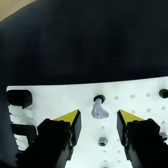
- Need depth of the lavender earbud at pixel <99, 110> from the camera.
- About 11.2 centimetres.
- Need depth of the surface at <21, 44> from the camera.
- About 20.3 centimetres.
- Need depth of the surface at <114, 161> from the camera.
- About 14.0 centimetres.
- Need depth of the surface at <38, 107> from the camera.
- About 17.8 centimetres.
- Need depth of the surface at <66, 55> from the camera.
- About 16.6 centimetres.
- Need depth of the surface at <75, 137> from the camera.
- About 9.9 centimetres.
